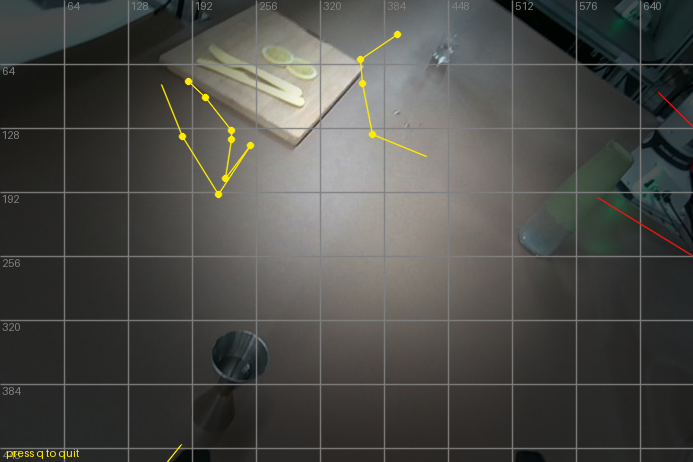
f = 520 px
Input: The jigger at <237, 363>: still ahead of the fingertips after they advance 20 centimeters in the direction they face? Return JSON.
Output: {"result": true}
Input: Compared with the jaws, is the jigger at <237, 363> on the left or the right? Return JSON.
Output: {"result": "left"}
